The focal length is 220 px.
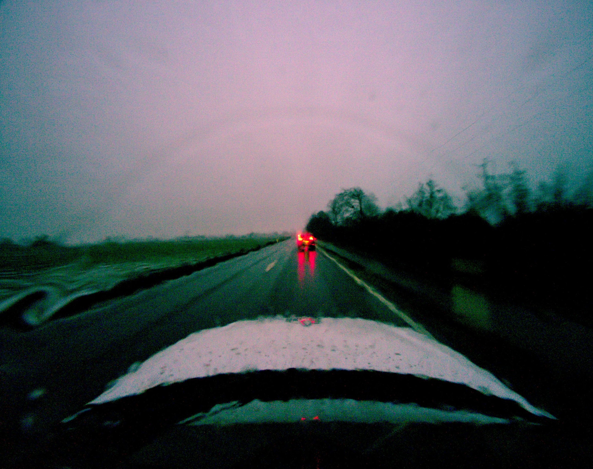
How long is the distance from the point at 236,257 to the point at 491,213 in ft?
97.2

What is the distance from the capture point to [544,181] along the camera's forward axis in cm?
2426

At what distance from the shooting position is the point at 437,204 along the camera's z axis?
45.6m

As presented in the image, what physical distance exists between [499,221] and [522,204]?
268 cm

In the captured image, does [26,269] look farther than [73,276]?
Yes

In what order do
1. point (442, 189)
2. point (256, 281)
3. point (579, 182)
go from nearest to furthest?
point (256, 281), point (579, 182), point (442, 189)

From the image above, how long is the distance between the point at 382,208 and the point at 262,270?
30777mm

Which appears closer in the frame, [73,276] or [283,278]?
[283,278]

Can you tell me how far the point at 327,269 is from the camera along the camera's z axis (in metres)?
9.67

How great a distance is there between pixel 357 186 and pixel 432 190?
23.9 metres

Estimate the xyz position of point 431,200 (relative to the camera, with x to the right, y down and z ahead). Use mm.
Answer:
(28990, -7070, 49242)

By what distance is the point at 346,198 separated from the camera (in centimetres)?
4113

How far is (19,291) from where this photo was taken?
1166 centimetres

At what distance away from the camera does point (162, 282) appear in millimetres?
8798

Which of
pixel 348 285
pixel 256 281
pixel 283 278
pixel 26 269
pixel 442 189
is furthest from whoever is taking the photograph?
pixel 442 189

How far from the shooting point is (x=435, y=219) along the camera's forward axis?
11296 millimetres

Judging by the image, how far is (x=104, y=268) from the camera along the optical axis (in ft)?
70.4

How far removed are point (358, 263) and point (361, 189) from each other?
97.7 ft

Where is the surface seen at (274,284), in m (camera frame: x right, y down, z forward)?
(-0.83, 1.59, 6.94)

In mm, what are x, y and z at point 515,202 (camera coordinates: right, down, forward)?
(22682, -3177, 23449)

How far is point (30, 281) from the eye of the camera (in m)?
15.2

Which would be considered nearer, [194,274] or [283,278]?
[283,278]

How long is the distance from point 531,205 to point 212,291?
3256cm
